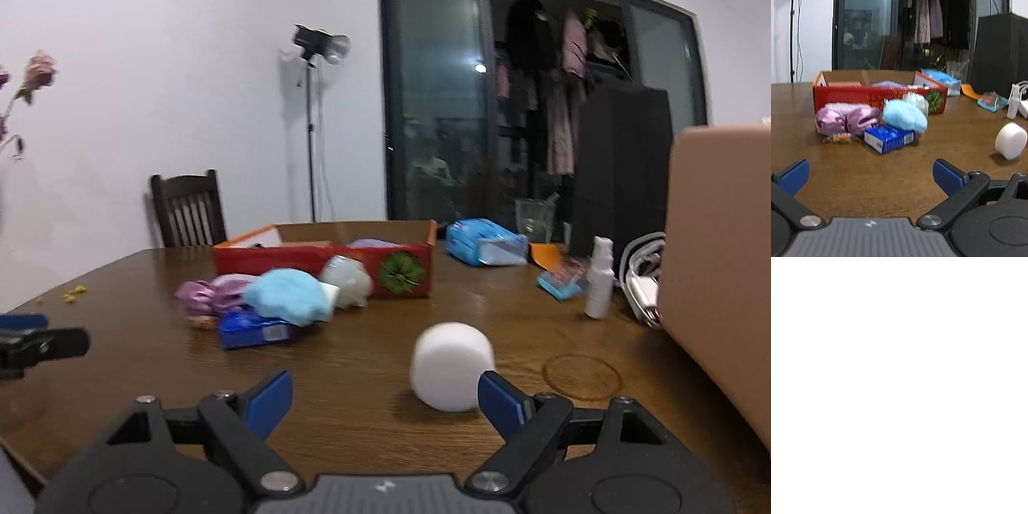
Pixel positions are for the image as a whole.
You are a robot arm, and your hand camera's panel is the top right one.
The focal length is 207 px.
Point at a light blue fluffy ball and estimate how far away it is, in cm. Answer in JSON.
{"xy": [904, 116], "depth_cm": 33.4}
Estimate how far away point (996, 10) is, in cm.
215.9
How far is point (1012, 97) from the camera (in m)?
0.479
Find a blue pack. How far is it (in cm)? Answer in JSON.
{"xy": [889, 139], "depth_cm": 31.7}
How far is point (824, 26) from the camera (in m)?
1.868
